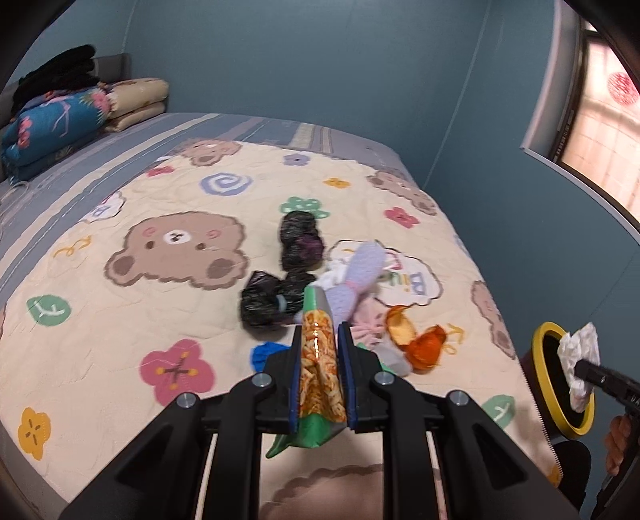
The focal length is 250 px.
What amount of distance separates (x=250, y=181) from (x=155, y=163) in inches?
14.12

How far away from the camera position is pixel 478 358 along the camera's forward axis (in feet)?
0.94

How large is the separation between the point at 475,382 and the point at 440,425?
0.27 meters

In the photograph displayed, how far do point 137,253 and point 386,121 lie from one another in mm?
1626

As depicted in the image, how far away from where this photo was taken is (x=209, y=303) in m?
0.28

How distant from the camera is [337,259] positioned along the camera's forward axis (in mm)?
352

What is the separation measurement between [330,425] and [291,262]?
10.66 inches

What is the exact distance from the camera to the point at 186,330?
0.24m

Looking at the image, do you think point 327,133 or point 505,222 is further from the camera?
point 327,133

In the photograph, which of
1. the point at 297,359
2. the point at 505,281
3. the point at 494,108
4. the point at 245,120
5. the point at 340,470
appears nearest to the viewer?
the point at 297,359

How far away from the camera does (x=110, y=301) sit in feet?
0.75

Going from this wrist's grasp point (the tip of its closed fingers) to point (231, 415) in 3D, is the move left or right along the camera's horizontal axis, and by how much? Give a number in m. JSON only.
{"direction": "left", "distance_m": 0.025}

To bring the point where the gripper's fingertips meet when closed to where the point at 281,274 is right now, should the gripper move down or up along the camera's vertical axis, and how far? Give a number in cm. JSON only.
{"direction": "up", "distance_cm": 3.1}

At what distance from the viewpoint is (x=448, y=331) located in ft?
1.05

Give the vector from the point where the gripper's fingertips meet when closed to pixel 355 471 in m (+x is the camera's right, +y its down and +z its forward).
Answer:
(0.033, 0.145, 0.034)

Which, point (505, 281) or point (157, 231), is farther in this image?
point (505, 281)

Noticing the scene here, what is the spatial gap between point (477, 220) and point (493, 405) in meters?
1.02

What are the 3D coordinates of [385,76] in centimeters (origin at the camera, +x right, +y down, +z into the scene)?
(42.3, -125.0, 116.3)

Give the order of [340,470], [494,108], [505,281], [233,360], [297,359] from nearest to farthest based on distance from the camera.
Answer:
[297,359] → [340,470] → [233,360] → [505,281] → [494,108]

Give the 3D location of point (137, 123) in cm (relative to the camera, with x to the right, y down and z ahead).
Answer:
(-116.5, -94.6, 102.3)

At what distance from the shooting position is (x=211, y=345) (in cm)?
24.0

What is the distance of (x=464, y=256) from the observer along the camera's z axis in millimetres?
490

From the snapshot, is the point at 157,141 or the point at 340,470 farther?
the point at 157,141

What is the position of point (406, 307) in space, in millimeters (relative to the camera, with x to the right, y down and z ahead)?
(115, 47, 310)

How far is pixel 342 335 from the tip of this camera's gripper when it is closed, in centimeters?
2.8

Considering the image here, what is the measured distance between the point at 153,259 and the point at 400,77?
1.68 meters

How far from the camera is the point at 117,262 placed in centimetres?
27.3
